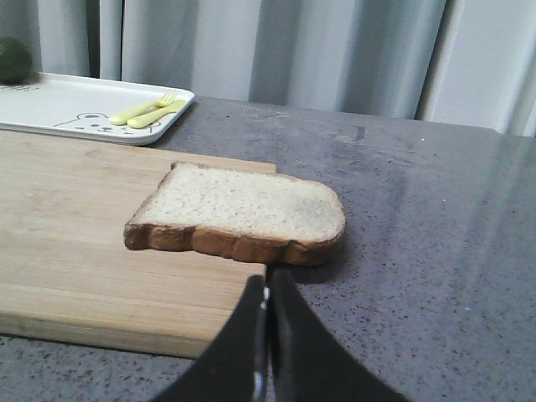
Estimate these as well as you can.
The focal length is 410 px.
**Is the strip of image to the left of the wooden board at (75, 242) narrower than the strip to its right?**
yes

**Mirror this picture across its horizontal midline: is the wooden board at (75, 242) now left or right of centre?**
left

